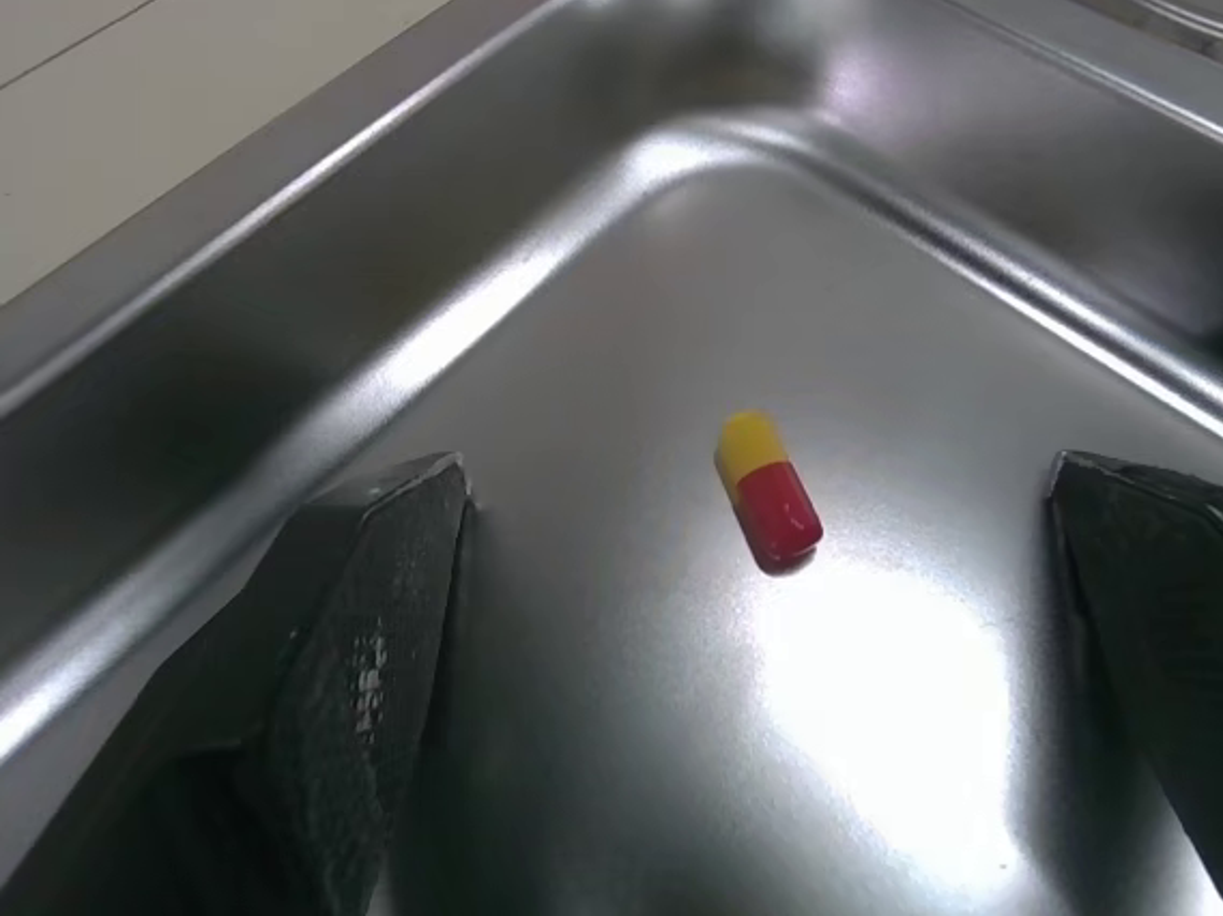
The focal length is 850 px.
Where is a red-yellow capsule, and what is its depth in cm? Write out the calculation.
Position in the image: (761, 480)
Endpoints: (731, 417), (799, 561)
Size in the image = √((799 - 731)² + (561 - 417)²) = 159 px
Physical size ≈ 2.0 cm
Distance = focal length × physical size / size in the image = 850 × 2.0 / 159 = 10.7 cm
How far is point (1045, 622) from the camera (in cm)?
9.6
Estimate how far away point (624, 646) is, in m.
0.10
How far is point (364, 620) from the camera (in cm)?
6.7
